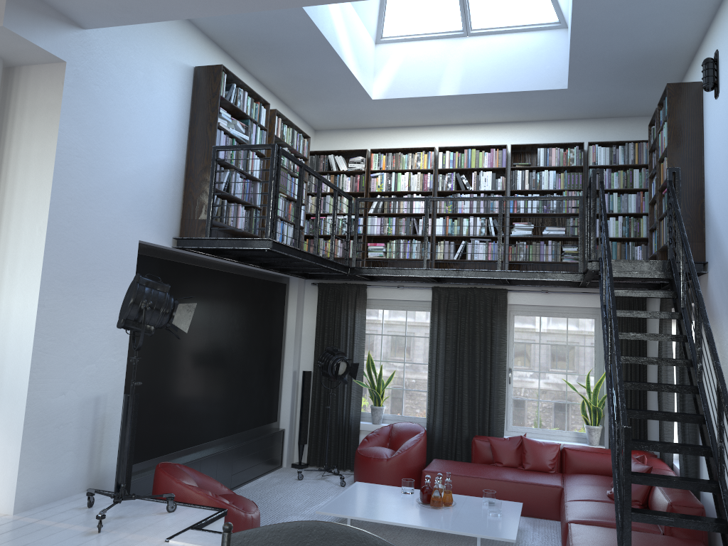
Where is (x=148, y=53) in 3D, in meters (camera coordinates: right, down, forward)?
(-1.79, -1.61, 5.23)

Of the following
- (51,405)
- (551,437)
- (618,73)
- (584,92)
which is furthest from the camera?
(551,437)

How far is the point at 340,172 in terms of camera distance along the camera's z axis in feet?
27.6

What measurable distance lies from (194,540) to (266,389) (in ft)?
13.4

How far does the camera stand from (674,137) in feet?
18.4

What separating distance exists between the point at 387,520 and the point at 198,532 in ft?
6.38

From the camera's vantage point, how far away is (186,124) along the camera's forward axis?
577cm

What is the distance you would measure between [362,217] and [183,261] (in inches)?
92.1

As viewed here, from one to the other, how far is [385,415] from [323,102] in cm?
405

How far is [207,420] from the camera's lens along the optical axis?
6418 millimetres

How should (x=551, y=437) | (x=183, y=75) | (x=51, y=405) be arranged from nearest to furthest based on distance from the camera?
(x=51, y=405) → (x=183, y=75) → (x=551, y=437)

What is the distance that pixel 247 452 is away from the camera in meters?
7.12

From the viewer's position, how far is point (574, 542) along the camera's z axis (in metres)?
4.60

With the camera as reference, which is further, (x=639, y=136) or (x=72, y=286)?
(x=639, y=136)

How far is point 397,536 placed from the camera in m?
5.58

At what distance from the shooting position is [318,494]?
22.4 feet

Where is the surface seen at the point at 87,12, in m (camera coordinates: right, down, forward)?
(-1.87, -1.59, 4.27)

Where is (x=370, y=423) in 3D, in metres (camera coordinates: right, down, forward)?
(0.09, 2.25, 8.08)

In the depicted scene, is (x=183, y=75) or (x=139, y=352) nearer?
(x=139, y=352)

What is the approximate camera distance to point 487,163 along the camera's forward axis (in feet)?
25.7

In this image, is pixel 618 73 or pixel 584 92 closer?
pixel 618 73

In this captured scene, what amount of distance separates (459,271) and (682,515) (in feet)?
12.3

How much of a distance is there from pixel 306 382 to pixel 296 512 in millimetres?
2189
